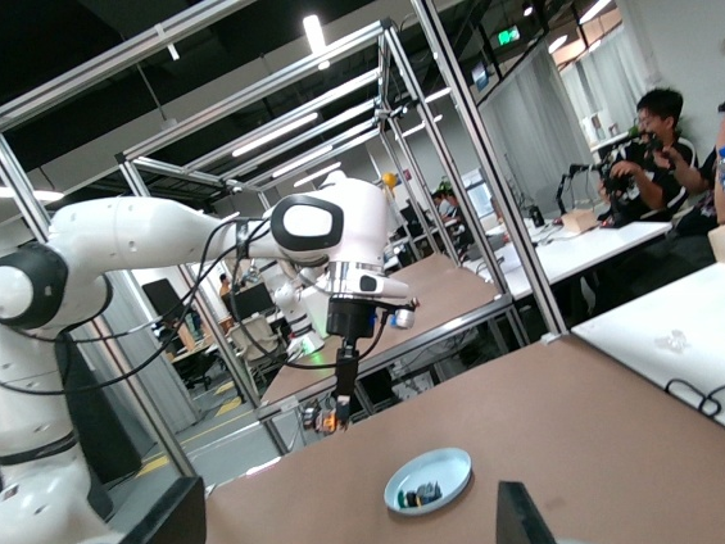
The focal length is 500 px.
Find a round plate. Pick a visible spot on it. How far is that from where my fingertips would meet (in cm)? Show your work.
Where the fingertips would meet: at (355, 490), depth ≈ 16.4 cm
Round plate: at (445, 467), depth ≈ 99.0 cm
Ahead = object depth − fingertip depth = 99.0 − 16.4 = 82.6 cm
Right of the fingertips ≈ 12.6 cm
Down from the fingertips ≈ 25.5 cm
Distance = √(ahead² + right² + down²) = √(82.6² + 12.6² + 25.5²) = 87.4 cm
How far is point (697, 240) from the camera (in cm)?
217.3
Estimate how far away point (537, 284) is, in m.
1.389
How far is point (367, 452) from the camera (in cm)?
123.7
